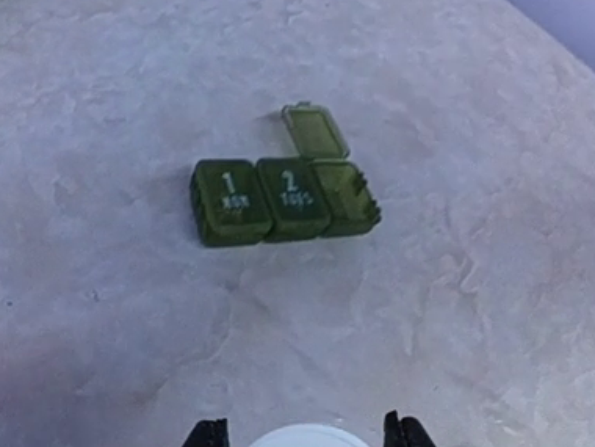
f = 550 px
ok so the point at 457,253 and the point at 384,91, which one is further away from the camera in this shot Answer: the point at 384,91
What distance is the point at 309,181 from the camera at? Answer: roughly 26.3cm
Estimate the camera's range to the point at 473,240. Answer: roughly 30.9cm
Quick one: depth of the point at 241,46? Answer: roughly 35.6cm
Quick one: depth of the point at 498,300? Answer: roughly 28.7cm
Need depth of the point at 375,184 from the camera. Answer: roughly 31.3cm
